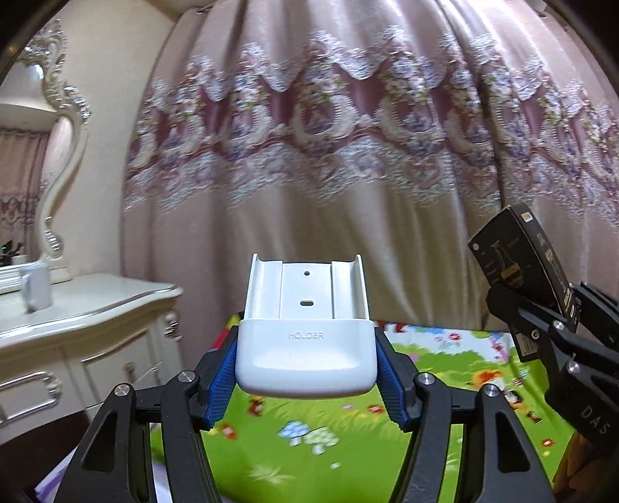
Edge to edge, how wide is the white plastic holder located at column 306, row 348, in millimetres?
64 millimetres
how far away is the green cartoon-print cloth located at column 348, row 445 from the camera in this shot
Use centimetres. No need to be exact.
31 centimetres
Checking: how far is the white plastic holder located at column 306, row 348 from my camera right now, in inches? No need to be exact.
4 inches
